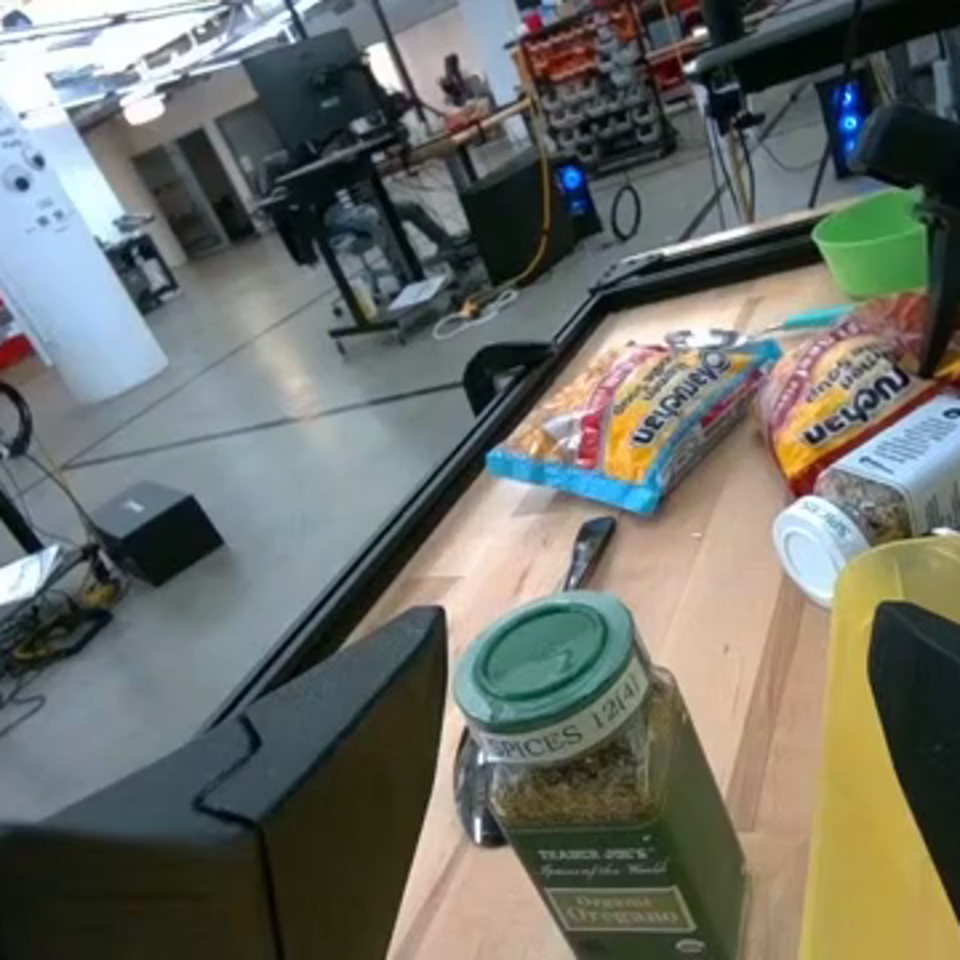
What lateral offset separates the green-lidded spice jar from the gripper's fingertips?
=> For the green-lidded spice jar: 0.004 m left.
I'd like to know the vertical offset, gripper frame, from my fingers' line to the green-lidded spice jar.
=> Just 0.079 m down.
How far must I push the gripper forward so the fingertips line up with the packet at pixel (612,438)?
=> Something like 0.349 m.
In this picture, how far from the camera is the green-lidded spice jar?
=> The green-lidded spice jar sits about 0.199 m away.
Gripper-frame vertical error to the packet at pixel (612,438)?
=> It's 0.078 m down in the gripper's frame.
